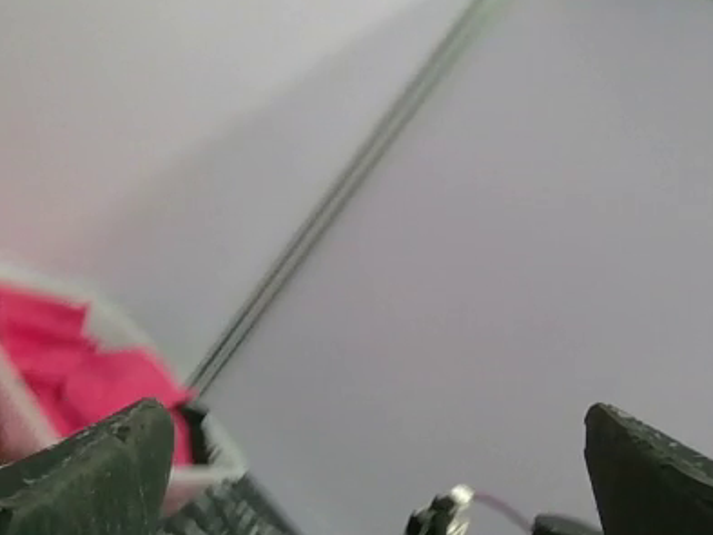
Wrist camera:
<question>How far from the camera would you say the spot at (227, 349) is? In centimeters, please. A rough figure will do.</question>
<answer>117 centimeters</answer>
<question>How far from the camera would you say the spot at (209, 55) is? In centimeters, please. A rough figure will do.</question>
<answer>86 centimeters</answer>
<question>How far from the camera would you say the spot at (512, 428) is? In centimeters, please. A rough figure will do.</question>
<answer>93 centimeters</answer>
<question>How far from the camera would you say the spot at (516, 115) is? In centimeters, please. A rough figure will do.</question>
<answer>105 centimeters</answer>
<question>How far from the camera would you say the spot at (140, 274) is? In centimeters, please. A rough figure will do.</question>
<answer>99 centimeters</answer>
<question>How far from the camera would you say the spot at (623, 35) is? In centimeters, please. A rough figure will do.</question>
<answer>101 centimeters</answer>
